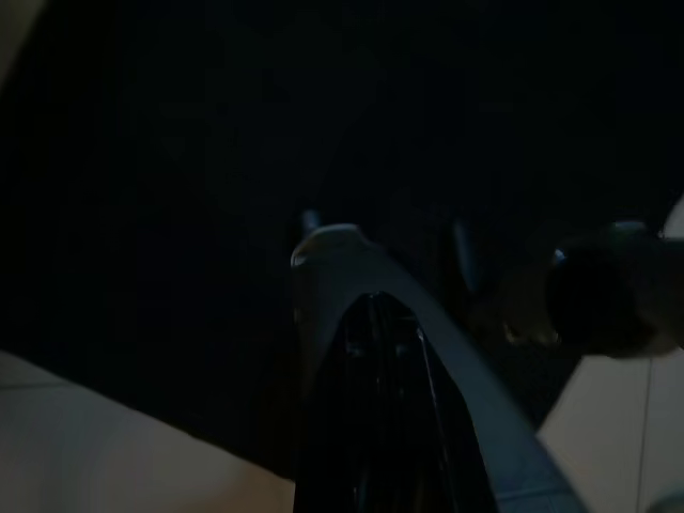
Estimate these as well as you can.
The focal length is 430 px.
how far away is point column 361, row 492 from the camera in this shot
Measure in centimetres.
6.5 centimeters
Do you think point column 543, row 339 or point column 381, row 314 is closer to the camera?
point column 381, row 314
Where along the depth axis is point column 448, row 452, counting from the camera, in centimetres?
6.7 centimeters
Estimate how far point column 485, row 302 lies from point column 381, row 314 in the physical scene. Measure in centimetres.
48.9 centimeters
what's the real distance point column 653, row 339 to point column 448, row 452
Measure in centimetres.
25.9 centimeters
